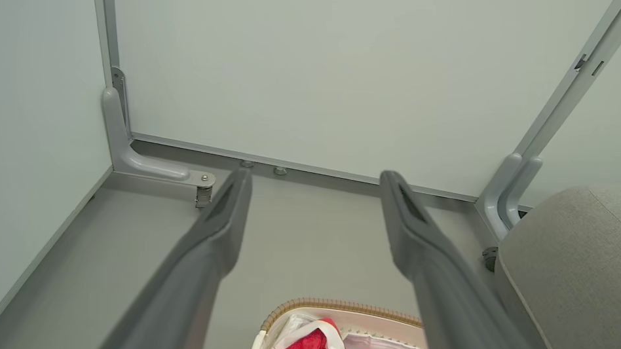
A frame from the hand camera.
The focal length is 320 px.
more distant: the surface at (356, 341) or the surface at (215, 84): surface at (215, 84)
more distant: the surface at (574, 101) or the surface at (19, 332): surface at (574, 101)
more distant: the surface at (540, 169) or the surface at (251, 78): surface at (540, 169)
